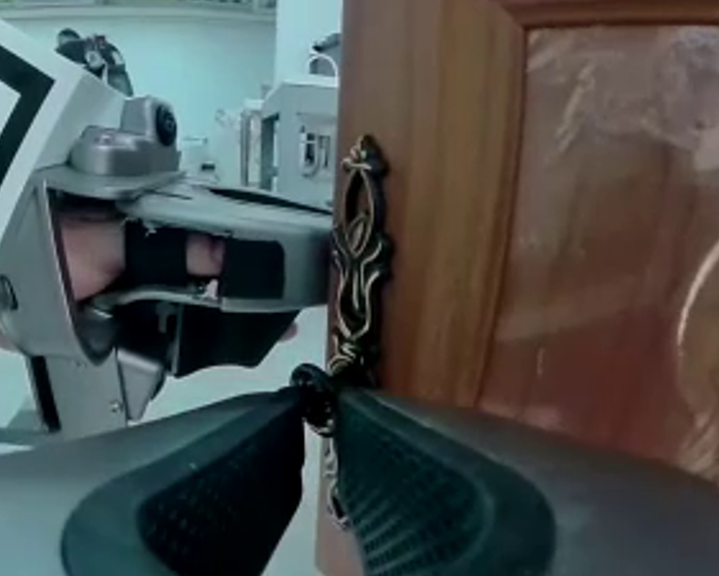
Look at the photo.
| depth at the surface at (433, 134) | 101 millimeters. |
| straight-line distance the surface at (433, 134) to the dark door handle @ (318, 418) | 89 millimeters. |
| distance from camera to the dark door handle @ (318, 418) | 117 millimeters. |
